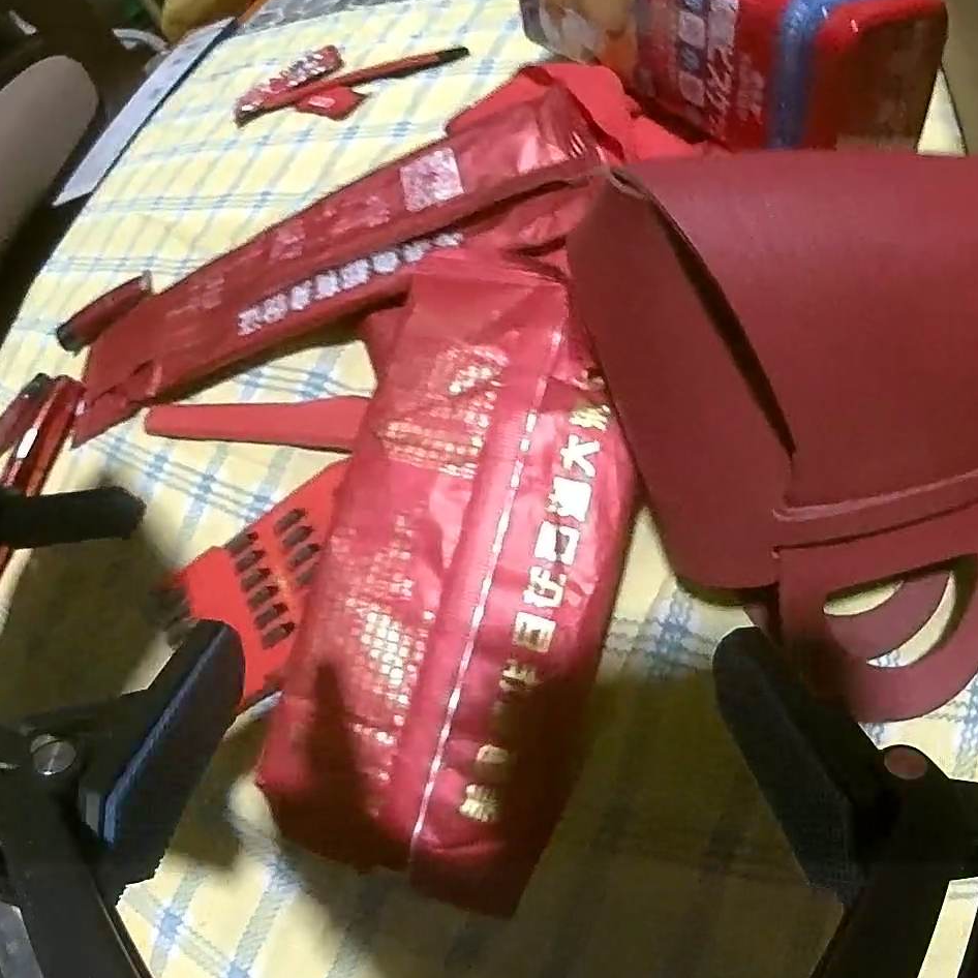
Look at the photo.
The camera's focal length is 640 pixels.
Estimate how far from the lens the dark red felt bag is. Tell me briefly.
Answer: 94 mm or so.
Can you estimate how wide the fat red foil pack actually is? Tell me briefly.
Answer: Something like 75 mm.
